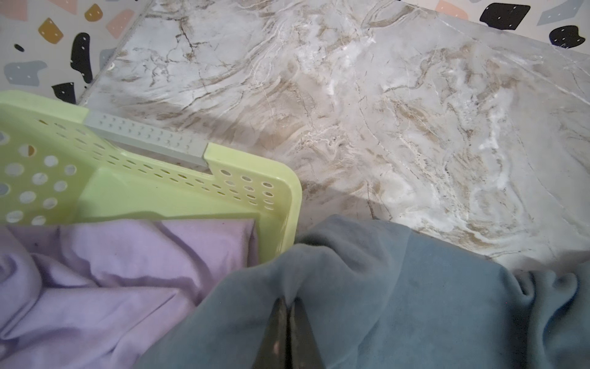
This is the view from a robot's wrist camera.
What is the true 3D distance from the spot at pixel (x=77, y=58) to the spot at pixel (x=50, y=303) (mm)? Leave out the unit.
290
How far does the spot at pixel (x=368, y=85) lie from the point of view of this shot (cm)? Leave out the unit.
26.0
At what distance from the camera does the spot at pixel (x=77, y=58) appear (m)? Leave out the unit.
0.273
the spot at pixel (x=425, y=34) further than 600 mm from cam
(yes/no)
No
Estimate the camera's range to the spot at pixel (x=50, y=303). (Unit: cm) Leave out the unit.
14.8
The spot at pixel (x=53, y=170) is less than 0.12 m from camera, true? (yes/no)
No
